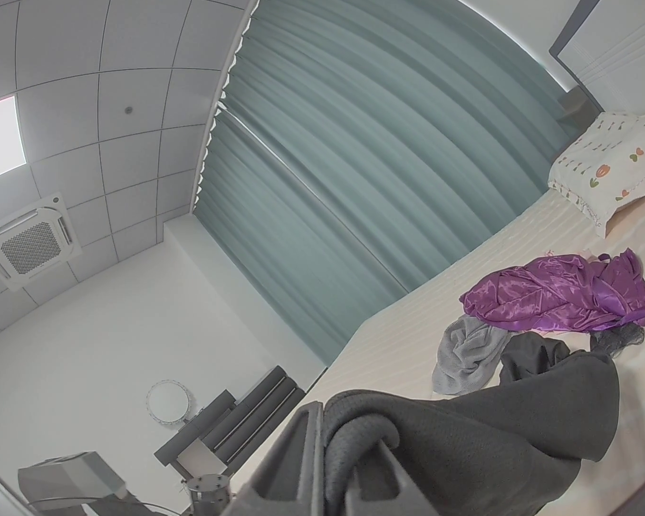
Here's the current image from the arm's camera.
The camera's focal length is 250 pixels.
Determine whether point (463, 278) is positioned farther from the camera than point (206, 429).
No.
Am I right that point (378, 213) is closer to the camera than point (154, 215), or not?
Yes.
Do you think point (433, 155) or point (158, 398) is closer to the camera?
point (433, 155)
